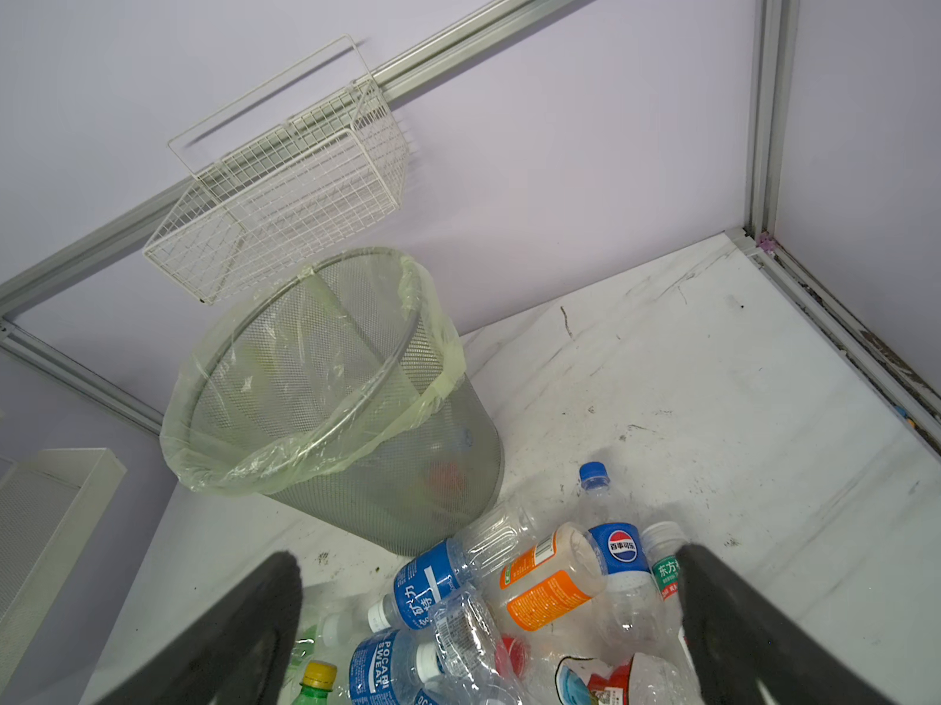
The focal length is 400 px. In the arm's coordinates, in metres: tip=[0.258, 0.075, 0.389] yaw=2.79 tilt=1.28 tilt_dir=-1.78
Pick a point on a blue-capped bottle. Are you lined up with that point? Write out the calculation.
Blue-capped bottle: pixel (628, 606)
Going straight down, the gripper lands at: (668, 704)
Error right in the image ~ -0.007 m
Error up in the image ~ 0.056 m
Image right, in the arm's axes = (cos(yaw), sin(yaw)) = (cos(2.79), sin(2.79)) = (-0.939, 0.344)
Image up, in the arm's axes = (-sin(yaw), cos(yaw)) = (-0.344, -0.939)
Move = error right * image right + error up * image up = -0.007 * (-0.939, 0.344) + 0.056 * (-0.344, -0.939) = (-0.013, -0.055) m
New position = tip + move = (0.258, 0.075) + (-0.013, -0.055) = (0.245, 0.020) m
Distance to move = sqrt((-0.013)**2 + (-0.055)**2) = 0.057 m
Lined up (within 0.02 m)? 0.057 >= 0.02, so no
